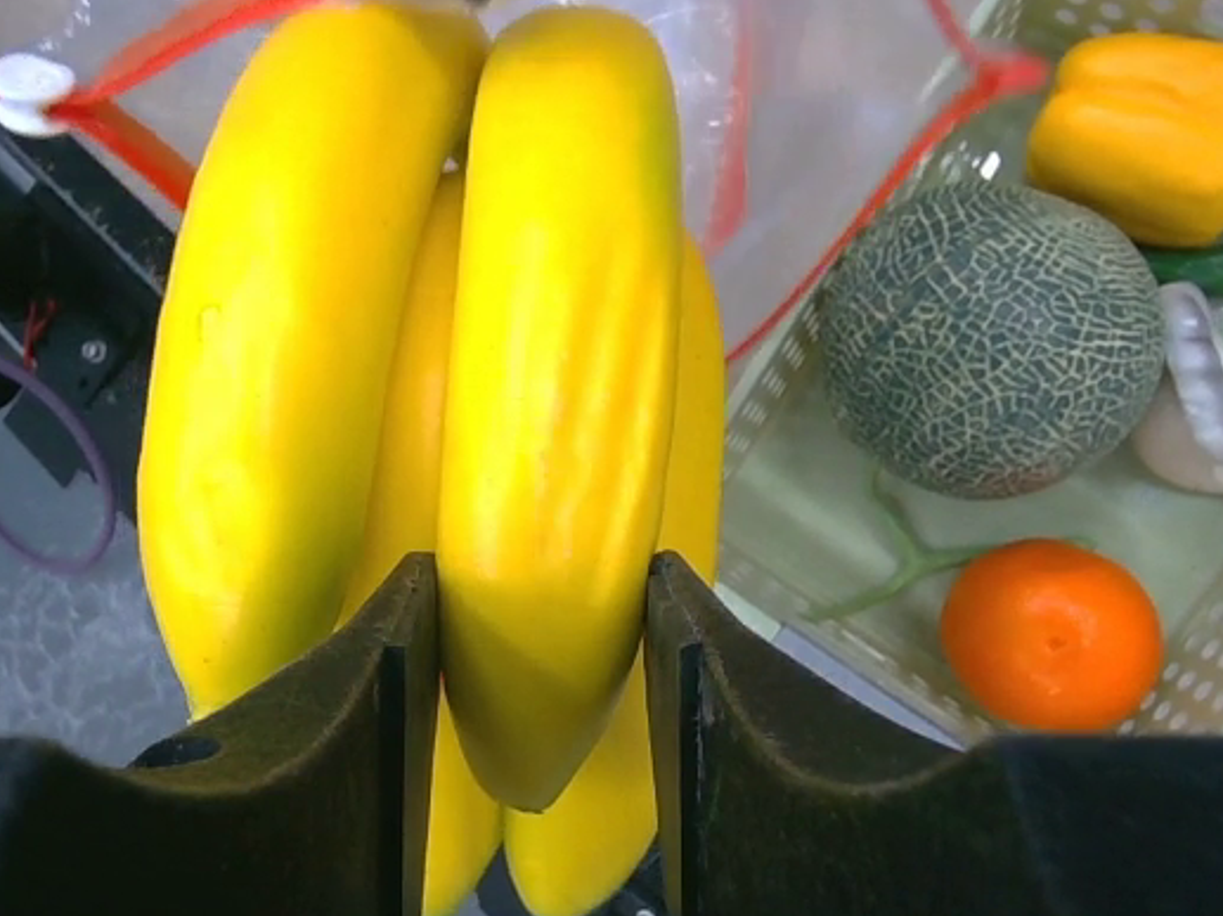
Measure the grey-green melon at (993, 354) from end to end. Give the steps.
Actual size ≈ 11.0 cm
Opposite edges: (993, 185), (993, 498)
Size in the image = 498 − 185 = 313 px
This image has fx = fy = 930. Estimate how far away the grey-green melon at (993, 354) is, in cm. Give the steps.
Depth = focal length × actual size ÷ size in the image = 930 × 11.0 ÷ 313 = 32.7 cm
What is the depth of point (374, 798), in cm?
8.6
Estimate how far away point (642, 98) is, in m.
0.14
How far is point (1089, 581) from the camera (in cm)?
34.3
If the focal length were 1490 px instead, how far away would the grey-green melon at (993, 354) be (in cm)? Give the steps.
Depth = focal length × actual size ÷ size in the image = 1490 × 11.0 ÷ 313 = 52.4 cm
